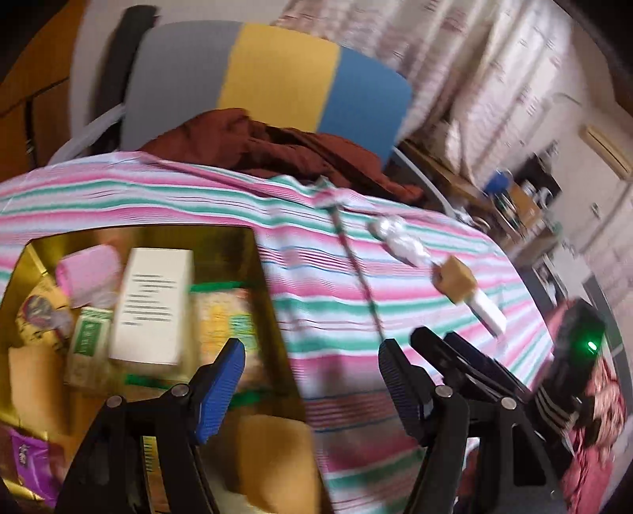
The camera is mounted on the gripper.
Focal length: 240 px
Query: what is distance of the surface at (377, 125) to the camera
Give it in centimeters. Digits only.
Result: 84.2
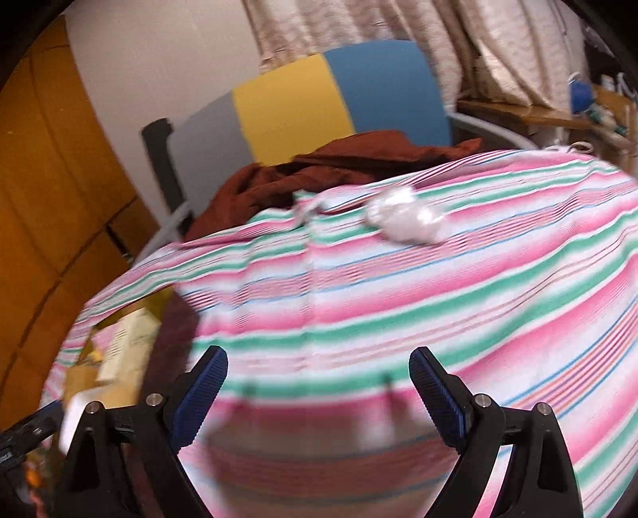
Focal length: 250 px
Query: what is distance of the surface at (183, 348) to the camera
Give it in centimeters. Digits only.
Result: 22.0
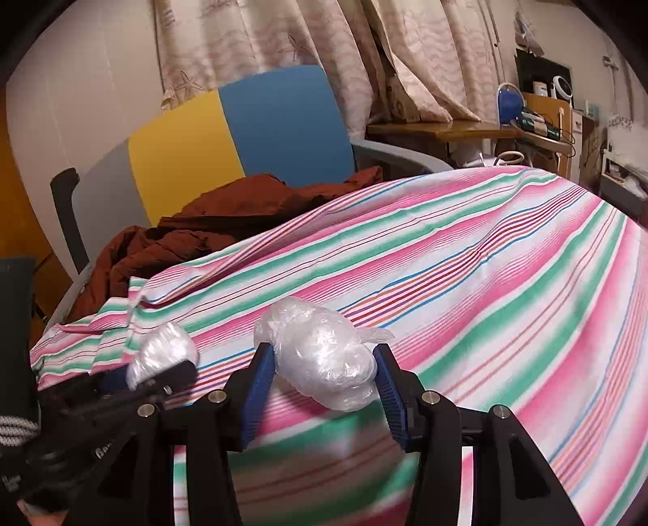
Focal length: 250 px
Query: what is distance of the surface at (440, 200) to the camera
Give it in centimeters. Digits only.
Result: 28.3
